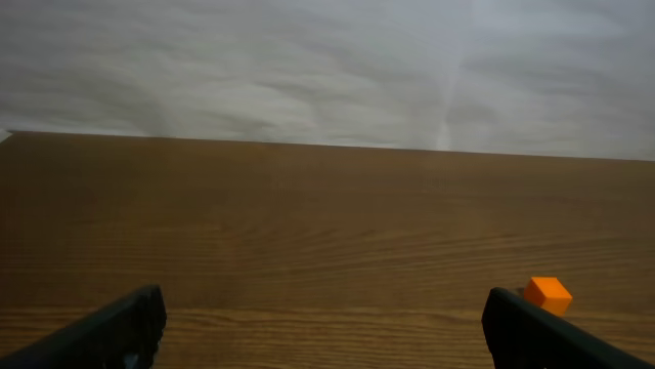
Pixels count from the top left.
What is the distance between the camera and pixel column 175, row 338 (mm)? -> roughly 275 millimeters
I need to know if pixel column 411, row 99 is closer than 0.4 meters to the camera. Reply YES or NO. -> NO
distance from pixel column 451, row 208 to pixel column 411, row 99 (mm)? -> roughly 233 millimeters
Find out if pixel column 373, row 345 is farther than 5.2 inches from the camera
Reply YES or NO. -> YES
